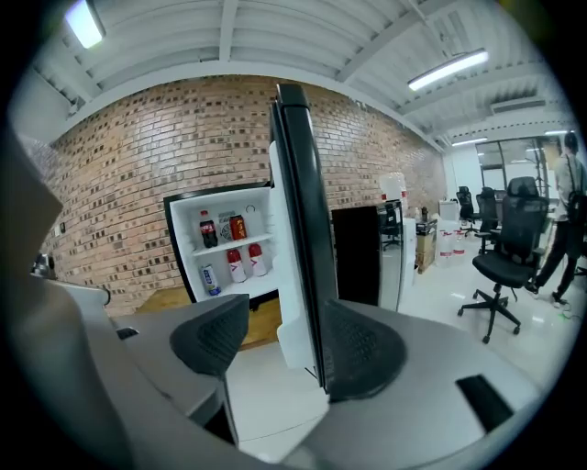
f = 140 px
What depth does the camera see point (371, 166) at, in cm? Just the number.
149.3
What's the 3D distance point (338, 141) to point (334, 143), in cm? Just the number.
7.8
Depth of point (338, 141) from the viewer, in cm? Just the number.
128.3
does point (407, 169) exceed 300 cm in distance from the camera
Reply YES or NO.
NO.
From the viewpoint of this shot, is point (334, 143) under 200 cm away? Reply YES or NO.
YES.
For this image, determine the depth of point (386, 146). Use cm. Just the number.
161.6
